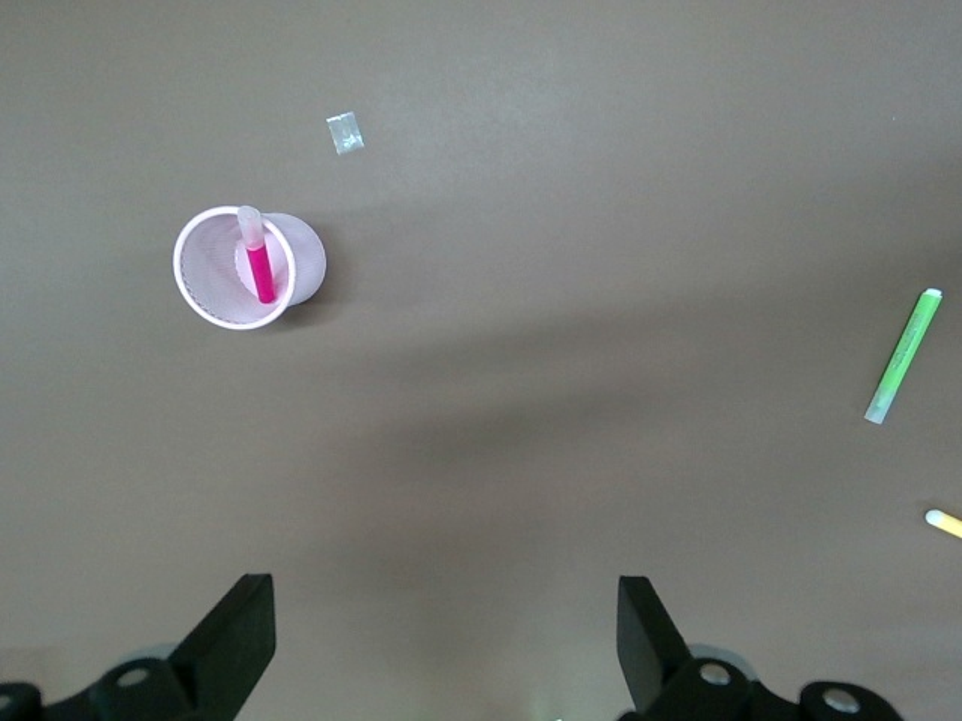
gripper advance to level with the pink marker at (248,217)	25.2 centimetres
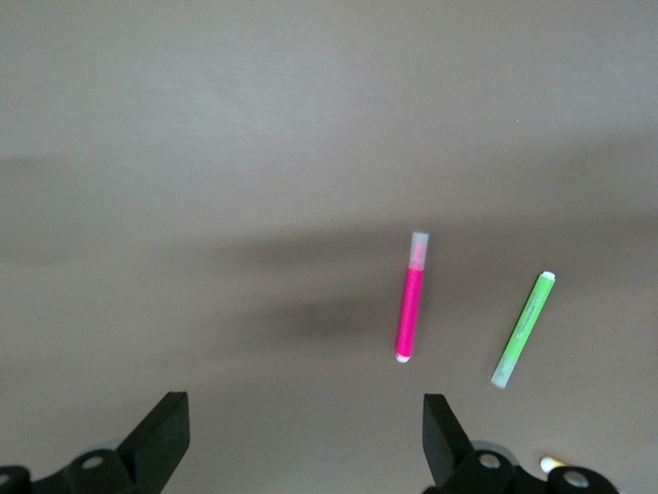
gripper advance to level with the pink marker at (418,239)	22.5 centimetres
